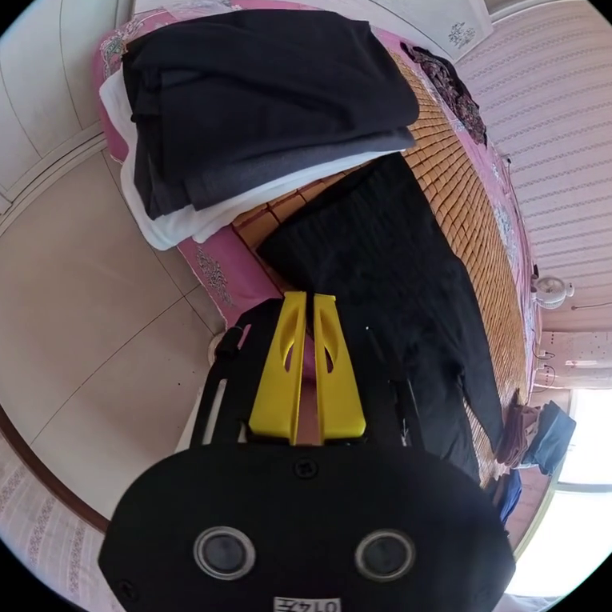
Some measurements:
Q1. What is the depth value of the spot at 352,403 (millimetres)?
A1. about 69 millimetres

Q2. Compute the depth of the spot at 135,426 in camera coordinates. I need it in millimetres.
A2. about 523 millimetres

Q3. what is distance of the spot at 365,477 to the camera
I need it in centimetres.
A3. about 4.6 centimetres

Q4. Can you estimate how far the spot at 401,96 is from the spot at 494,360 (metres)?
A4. about 0.794 metres

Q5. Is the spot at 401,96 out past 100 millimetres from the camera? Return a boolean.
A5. true

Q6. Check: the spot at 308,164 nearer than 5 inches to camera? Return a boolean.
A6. false

